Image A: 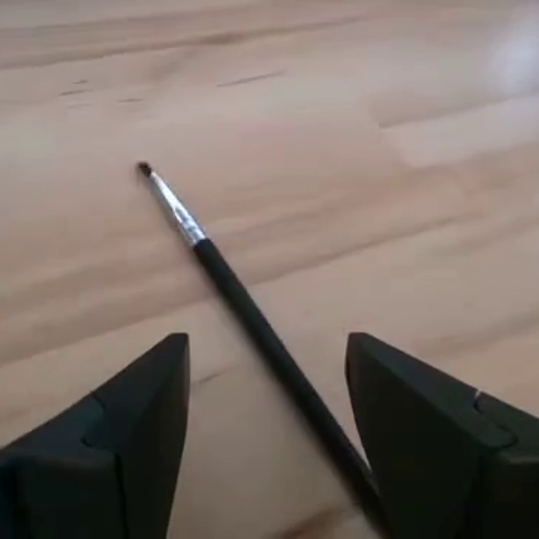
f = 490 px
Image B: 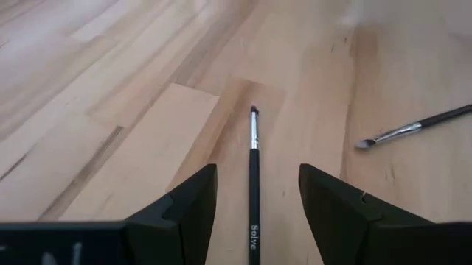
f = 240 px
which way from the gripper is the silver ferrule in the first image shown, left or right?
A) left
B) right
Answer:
A)
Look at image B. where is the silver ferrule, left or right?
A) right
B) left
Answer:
A)
